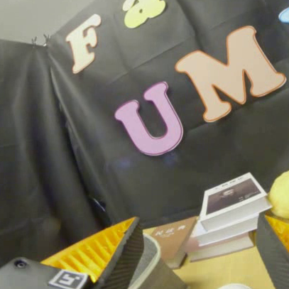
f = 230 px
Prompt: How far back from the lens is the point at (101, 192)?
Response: It's roughly 125.2cm from the lens.

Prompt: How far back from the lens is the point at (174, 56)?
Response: It's roughly 101.2cm from the lens.

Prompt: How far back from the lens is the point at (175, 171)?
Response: It's roughly 110.3cm from the lens.

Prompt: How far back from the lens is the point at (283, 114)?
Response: It's roughly 78.9cm from the lens.

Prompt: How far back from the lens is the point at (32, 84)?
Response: It's roughly 135.6cm from the lens.

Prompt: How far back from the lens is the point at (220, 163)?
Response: It's roughly 98.6cm from the lens.

